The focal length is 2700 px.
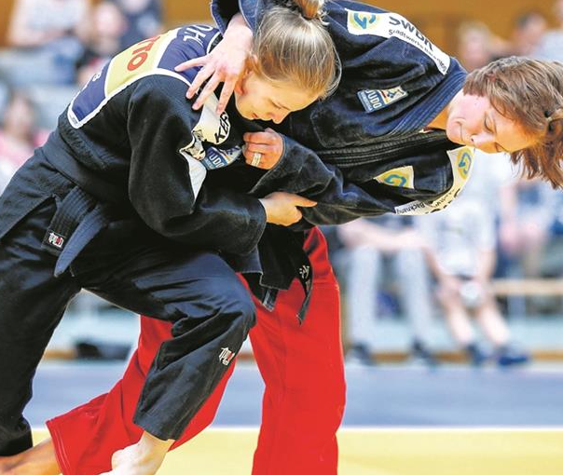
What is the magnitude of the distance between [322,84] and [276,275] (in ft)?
2.75

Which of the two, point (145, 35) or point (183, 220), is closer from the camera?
point (183, 220)

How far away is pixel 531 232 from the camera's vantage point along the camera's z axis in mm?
19681

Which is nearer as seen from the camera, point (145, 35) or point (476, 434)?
point (476, 434)

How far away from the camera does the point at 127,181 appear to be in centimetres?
620

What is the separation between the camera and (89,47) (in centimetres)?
2195

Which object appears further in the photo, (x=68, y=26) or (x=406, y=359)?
(x=68, y=26)

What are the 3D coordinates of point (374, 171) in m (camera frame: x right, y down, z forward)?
(0.23, -0.16, 6.60)

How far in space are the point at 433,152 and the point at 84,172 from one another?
927 millimetres

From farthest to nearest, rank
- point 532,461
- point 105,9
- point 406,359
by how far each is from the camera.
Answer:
point 105,9 > point 406,359 > point 532,461

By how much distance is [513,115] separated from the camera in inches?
240

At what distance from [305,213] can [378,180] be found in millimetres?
205

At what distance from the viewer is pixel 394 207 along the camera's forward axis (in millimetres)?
6715

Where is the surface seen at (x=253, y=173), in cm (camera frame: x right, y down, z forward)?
(-7, -15, 639)

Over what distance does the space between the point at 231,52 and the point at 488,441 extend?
5.88 meters

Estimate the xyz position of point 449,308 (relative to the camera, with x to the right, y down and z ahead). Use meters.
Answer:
(1.11, 0.47, 17.79)

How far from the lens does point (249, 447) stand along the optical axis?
36.3ft

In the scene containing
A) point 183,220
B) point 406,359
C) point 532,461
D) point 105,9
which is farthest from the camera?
point 105,9

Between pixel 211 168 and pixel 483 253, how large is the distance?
40.4 feet

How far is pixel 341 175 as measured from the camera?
655cm

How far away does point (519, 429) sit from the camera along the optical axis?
12.2 metres

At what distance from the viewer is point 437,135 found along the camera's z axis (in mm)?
6567

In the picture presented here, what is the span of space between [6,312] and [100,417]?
491mm
